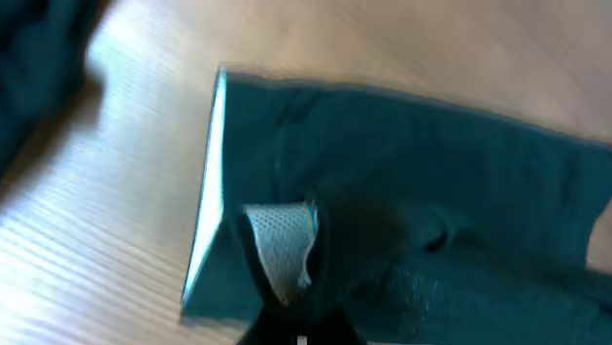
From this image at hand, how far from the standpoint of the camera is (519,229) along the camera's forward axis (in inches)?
14.45

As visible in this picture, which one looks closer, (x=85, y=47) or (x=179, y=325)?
(x=85, y=47)

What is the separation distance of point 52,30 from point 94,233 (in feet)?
0.463

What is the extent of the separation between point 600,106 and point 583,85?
49 millimetres

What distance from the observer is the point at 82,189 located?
0.231 metres

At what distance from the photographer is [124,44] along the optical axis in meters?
0.238

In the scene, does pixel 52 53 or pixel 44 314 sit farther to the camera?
pixel 44 314

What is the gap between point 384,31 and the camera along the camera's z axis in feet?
1.046

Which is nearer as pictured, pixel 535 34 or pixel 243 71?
pixel 243 71

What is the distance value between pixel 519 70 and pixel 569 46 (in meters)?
0.103

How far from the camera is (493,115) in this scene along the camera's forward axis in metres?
0.374

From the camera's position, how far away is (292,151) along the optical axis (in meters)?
0.269

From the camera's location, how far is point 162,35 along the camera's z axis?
247mm

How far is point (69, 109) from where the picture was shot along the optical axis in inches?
8.94

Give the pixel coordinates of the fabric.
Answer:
(411,192)

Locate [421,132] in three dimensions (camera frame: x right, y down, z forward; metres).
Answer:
(0.115, -0.040, 0.317)

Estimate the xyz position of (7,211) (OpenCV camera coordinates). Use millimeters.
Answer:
(-208, 27, 216)

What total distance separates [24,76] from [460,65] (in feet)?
1.270
